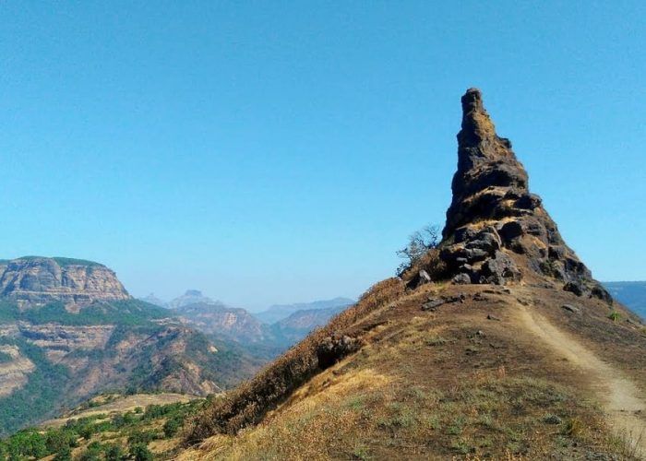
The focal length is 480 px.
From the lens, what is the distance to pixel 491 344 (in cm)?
1961

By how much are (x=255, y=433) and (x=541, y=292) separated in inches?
846

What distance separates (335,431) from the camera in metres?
13.2

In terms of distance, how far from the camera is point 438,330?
21.8 m

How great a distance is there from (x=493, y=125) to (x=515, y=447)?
1994 inches

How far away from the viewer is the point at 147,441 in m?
55.8

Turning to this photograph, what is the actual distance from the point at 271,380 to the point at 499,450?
1504 cm

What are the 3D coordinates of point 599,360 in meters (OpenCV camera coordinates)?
(10.98, 5.15, 19.05)

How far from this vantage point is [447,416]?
1324cm

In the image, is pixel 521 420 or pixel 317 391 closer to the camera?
pixel 521 420

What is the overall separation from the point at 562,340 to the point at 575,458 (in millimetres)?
12796

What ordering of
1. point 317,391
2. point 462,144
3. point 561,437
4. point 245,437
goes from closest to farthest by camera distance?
point 561,437 → point 245,437 → point 317,391 → point 462,144

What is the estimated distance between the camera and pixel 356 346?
22859mm

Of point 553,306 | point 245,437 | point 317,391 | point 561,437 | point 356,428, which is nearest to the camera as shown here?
point 561,437

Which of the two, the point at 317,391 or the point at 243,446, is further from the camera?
the point at 317,391

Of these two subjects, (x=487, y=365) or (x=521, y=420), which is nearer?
(x=521, y=420)

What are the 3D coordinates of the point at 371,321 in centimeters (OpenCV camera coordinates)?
(257, 483, 2547)

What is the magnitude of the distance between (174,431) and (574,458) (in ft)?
177

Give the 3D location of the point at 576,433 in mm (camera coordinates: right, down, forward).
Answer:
(5971, 4796, 11305)

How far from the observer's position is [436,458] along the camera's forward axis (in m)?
11.0

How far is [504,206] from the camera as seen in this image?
41.4m

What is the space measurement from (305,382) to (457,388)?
9.16m

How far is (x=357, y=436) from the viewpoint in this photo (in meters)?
12.8
